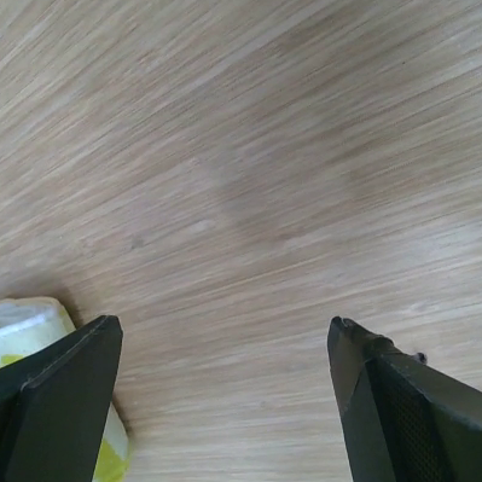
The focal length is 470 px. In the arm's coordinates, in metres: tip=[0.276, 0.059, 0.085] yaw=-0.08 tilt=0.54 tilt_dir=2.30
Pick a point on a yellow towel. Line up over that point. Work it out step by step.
Yellow towel: pixel (15, 327)
Spot straight below the gripper: (290, 234)
Error right in the image ≈ -0.140 m
Error up in the image ≈ -0.067 m
Image right, in the arm's axes = (cos(yaw), sin(yaw)) = (cos(-0.08), sin(-0.08)) = (0.997, -0.080)
Image up, in the arm's axes = (-sin(yaw), cos(yaw)) = (0.080, 0.997)
Move = error right × image right + error up × image up = -0.140 × (0.997, -0.080) + (-0.067) × (0.080, 0.997) = (-0.145, -0.056) m
New position = tip + move = (0.276, 0.059) + (-0.145, -0.056) = (0.131, 0.003) m
Distance to move = √((-0.145)² + (-0.056)²) = 0.155 m
Lined up before moving (within 0.02 m)? 0.155 ≥ 0.02, so no
